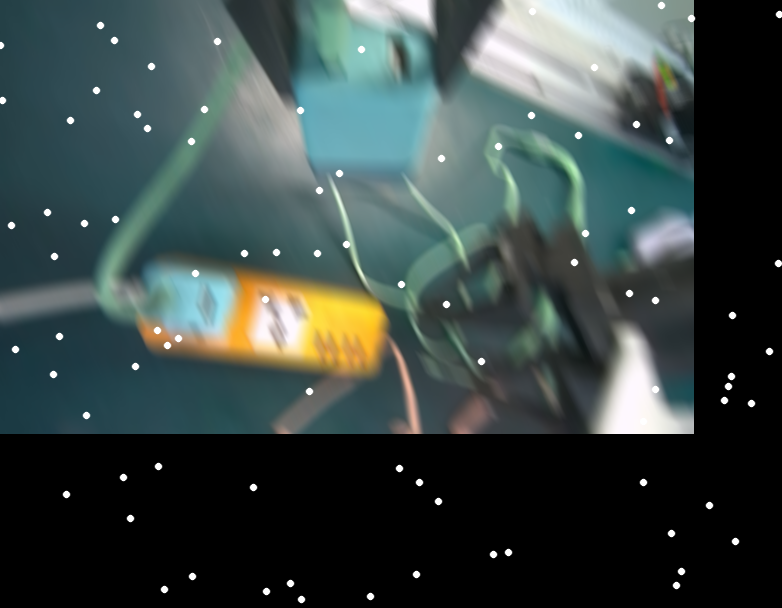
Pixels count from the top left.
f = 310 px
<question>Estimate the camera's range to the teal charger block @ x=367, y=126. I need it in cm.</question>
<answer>9.4 cm.</answer>
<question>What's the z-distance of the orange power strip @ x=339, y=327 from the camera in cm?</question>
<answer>22.5 cm.</answer>
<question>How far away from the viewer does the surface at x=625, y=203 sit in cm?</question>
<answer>35.0 cm.</answer>
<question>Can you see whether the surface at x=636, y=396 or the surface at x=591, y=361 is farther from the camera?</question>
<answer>The surface at x=591, y=361.</answer>
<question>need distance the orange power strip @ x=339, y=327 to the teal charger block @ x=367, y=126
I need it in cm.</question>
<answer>16.7 cm.</answer>
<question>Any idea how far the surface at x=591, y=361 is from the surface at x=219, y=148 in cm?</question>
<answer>26.6 cm.</answer>
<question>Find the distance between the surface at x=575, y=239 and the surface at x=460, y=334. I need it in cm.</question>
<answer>16.1 cm.</answer>
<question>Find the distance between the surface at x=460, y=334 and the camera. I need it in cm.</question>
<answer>28.1 cm.</answer>
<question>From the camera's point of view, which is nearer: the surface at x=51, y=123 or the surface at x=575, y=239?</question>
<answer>The surface at x=575, y=239.</answer>
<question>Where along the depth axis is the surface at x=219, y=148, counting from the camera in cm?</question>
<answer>24.1 cm.</answer>
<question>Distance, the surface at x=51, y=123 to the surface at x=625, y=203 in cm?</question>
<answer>54.5 cm.</answer>
